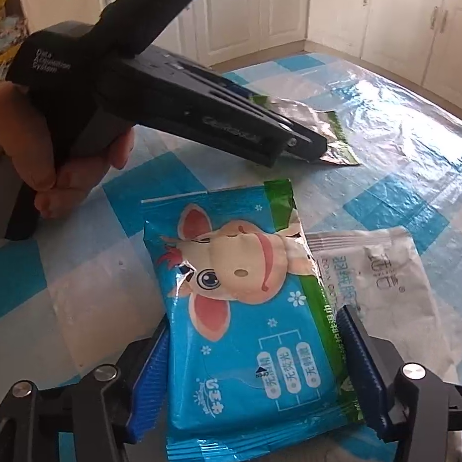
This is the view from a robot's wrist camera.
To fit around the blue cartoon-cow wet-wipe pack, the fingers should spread 5.8 cm.
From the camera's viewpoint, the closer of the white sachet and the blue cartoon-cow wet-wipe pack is the blue cartoon-cow wet-wipe pack.
